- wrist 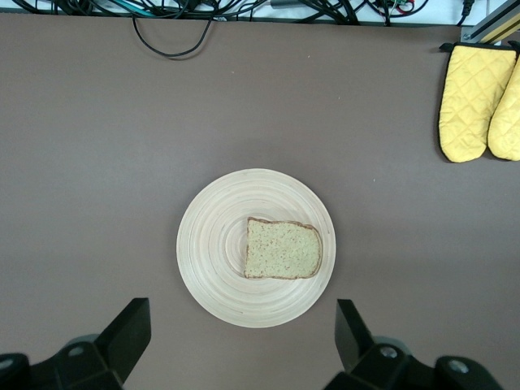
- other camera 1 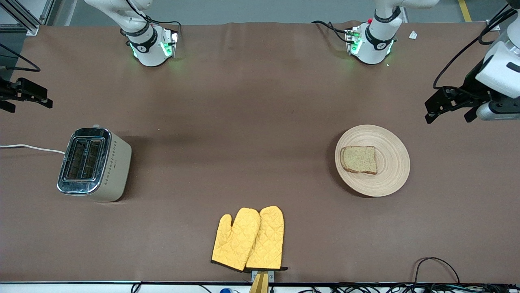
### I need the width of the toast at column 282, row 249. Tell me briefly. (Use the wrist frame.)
The true width of the toast at column 282, row 249 is 141mm.

